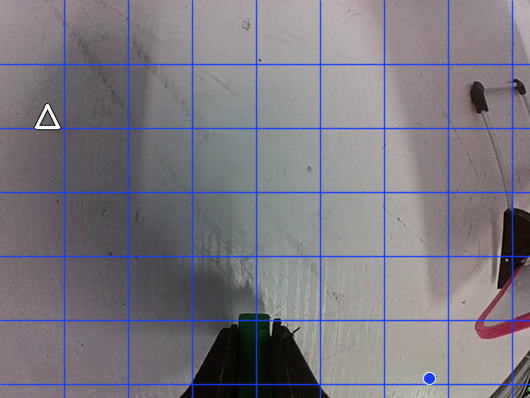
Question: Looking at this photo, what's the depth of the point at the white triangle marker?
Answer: Its depth is about 7.9 centimeters.

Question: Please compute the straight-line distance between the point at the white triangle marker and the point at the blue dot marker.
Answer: ~26.8 centimeters

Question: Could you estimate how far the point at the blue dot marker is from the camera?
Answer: Roughly 15.0 centimeters.

